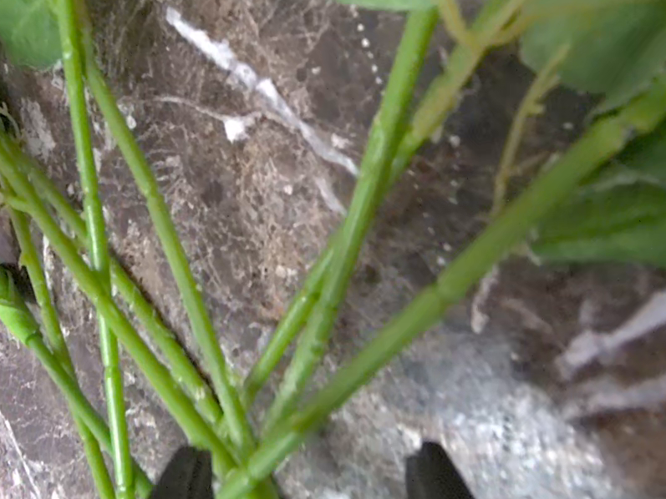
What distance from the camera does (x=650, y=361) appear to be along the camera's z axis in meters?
0.103

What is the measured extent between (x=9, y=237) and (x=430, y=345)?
213mm

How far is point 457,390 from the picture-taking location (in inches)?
4.99

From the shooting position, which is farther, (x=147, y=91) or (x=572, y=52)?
(x=147, y=91)

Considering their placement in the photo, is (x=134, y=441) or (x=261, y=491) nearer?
(x=261, y=491)

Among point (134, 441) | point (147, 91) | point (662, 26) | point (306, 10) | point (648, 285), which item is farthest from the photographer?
point (134, 441)

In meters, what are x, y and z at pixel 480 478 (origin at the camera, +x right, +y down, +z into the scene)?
(0.030, 0.043, 0.128)

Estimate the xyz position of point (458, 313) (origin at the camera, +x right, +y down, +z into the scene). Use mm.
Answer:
(26, 11, 123)

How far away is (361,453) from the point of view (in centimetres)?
14.7

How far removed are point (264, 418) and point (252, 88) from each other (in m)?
0.084

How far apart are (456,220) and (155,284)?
4.36 inches

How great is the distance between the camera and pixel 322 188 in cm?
13.7

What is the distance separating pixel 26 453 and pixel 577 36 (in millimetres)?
295

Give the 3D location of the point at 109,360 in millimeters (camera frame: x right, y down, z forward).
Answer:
(-73, 32, 184)

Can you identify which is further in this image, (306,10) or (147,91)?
(147,91)

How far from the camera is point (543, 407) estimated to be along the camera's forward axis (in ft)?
0.381

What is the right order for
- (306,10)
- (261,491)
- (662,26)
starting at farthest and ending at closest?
(261,491)
(306,10)
(662,26)

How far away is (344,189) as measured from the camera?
0.133 meters

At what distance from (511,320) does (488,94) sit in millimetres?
41

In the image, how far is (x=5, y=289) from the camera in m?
0.237

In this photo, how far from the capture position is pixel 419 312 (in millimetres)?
120

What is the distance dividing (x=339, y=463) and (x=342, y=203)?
63 mm

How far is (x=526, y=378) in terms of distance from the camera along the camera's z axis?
0.117 m
